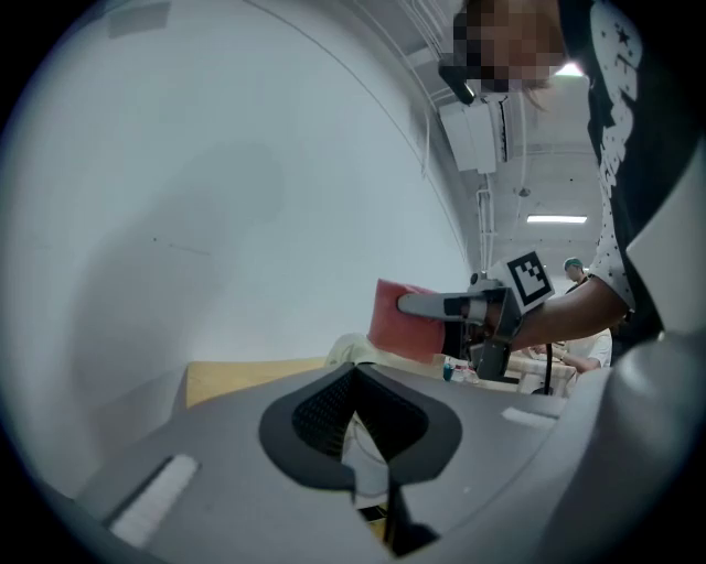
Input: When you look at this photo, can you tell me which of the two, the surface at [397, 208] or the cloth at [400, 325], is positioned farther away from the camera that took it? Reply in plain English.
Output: The more distant is the surface at [397, 208].
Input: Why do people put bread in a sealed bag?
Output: To keep it fresh
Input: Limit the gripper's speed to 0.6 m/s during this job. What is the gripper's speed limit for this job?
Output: The gripper's speed limit is 0.6 m/s.
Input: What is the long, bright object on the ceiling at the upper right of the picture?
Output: A ceiling light
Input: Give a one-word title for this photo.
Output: Workshop
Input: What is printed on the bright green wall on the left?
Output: The wall is white, not green.
